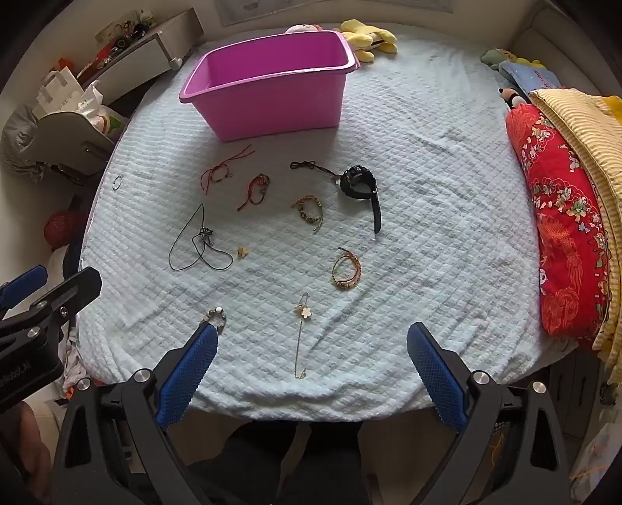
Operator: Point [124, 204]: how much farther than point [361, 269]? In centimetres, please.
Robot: 9.9 centimeters
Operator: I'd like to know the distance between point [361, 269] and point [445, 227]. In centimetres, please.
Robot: 19.9 centimeters
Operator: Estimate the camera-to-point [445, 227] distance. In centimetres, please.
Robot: 42.5 centimeters
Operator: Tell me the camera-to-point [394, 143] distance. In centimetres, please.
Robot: 48.3 centimeters
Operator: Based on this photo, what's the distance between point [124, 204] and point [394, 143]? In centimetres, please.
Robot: 73.6 centimeters
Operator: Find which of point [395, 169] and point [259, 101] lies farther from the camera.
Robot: point [395, 169]
